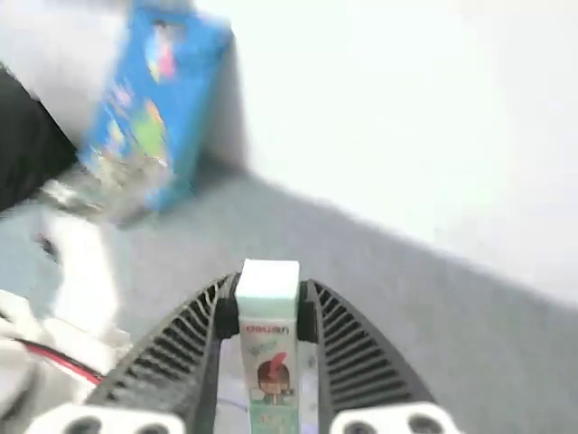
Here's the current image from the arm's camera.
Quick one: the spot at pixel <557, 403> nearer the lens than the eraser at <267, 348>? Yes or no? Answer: No.
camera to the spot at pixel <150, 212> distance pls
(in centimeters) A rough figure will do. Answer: 62cm.
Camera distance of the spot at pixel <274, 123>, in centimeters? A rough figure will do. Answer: 59cm.
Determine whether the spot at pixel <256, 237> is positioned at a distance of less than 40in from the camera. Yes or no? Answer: Yes.
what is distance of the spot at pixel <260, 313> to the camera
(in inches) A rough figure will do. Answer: 5in.
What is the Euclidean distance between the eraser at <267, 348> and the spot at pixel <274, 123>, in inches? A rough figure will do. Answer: 20in.
